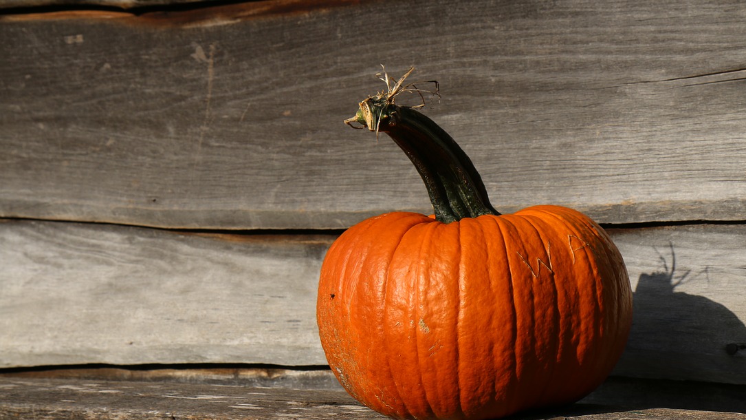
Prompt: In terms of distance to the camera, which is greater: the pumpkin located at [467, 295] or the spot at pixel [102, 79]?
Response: The spot at pixel [102, 79] is the farther one.

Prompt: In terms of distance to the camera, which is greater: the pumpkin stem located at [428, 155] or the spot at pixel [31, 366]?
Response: The spot at pixel [31, 366] is the farther one.

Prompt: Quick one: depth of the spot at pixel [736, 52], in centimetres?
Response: Depth: 130 cm.

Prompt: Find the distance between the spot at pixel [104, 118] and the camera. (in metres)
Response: Roughly 1.65 m.

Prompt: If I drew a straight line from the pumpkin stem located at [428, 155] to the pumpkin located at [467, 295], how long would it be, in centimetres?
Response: ~15 cm

